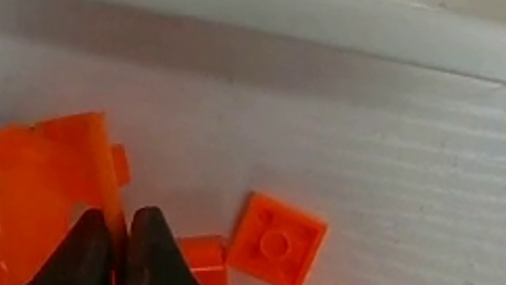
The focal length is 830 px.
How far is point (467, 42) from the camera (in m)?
0.099
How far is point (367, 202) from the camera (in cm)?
16.5
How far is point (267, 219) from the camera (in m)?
0.167
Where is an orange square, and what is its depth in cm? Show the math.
Location: (277, 238)
Endpoints: (237, 225), (313, 259)
Apparent span = sqrt((313 - 237)^2 + (259 - 225)^2) = 83 px
Real span ≈ 1.7 cm
Distance = focal length * real span / apparent span = 830 * 1.7 / 83 = 17.0 cm
